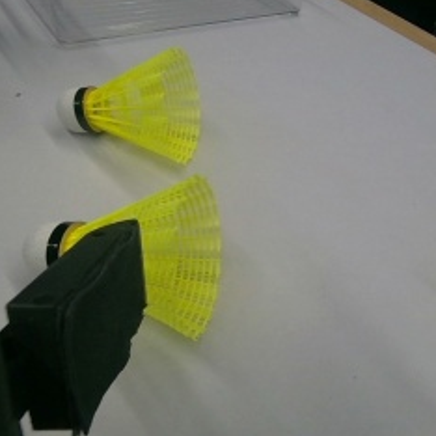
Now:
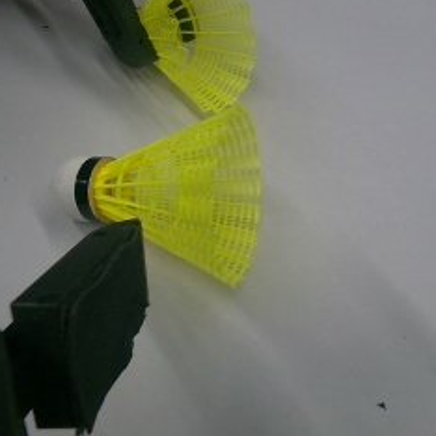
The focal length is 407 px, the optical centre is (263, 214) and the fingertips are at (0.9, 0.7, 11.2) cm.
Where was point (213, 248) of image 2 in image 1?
[176, 303]
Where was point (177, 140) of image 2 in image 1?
[142, 205]
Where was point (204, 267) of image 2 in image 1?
[167, 321]
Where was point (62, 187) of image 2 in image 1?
[34, 251]
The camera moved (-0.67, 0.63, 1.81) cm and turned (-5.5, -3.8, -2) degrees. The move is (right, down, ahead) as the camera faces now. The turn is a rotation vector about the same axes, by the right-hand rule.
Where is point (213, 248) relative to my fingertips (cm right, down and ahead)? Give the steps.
In image 1: (176, 303)
Lens distortion: small
With the camera's turn undone = (176, 303) rotated by (5.5, 3.8, 2) degrees = (203, 259)
Shift in y = 259 − 248 = 11 px
Pixels from centre = 259 − 214 = 45 px
Depth = (focal length × move down − pixels from centre × move ahead) ÷ shift = (407 × 0.63 − 45 × 1.81) ÷ 11 = (256.41 − 81.45) ÷ 11 = 174.96 ÷ 11 = 15.9 cm
Right of the camera = (x − centre x) × depth ÷ focal length = (213 − 263) × 15.9 ÷ 407 = -2.0 cm
Down from the camera = (y − centre y) × depth ÷ focal length = (248 − 214) × 15.9 ÷ 407 = 1.3 cm
From the fingertips = (right, down, depth) − fingertips = (-2.0, 1.3, 15.9) − (0.9, 0.7, 11.2) = (-2.9, 0.6, 4.7) cm
Between the fingers? no
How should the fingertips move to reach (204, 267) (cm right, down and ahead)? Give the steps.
In image 1: (167, 321)
Lens distortion: small
With the camera's turn undone = (167, 321) rotated by (5.5, 3.8, 2) degrees = (194, 276)
Shift in x = 194 − 204 = -10 px
Pixels from centre = 194 − 263 = -69 px
Depth = (focal length × move right − pixels from centre × move ahead) ÷ shift = (407 × (-0.67) − (-69) × 1.81) ÷ (-10) = (-272.69 − (-124.89)) ÷ (-10) = -147.8 ÷ (-10) = 14.8 cm
Right of the camera = (x − centre x) × depth ÷ focal length = (204 − 263) × 14.8 ÷ 407 = -2.1 cm
Down from the camera = (y − centre y) × depth ÷ focal length = (267 − 214) × 14.8 ÷ 407 = 1.9 cm
From the fingertips = (right, down, depth) − fingertips = (-2.1, 1.9, 14.8) − (0.9, 0.7, 11.2) = (-3.0, 1.2, 3.6) cm
Between the fingers? no
